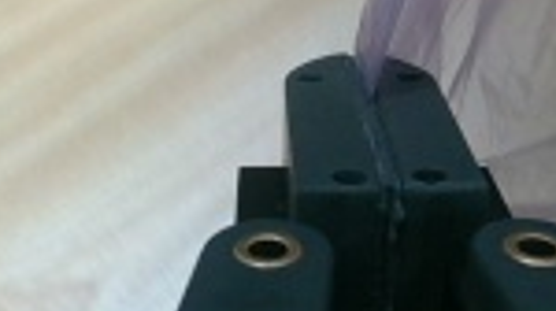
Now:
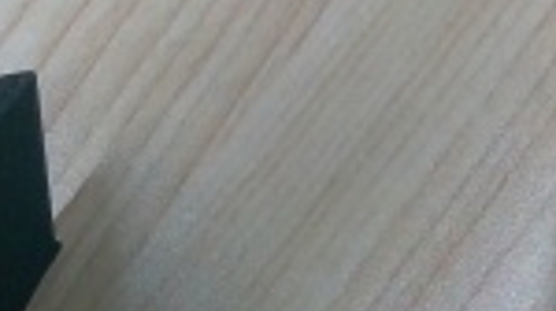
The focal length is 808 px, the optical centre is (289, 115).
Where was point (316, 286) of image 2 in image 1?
out of view
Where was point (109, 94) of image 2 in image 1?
out of view
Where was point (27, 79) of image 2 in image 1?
on the gripper
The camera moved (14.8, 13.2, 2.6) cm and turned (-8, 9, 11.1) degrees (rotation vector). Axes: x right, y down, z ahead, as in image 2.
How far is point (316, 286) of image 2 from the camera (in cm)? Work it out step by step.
In image 1: out of view, so can't triangulate
Estimated depth ≈ 10.1 cm
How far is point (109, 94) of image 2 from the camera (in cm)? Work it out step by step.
In image 1: out of view, so can't triangulate
Estimated depth ≈ 11.3 cm
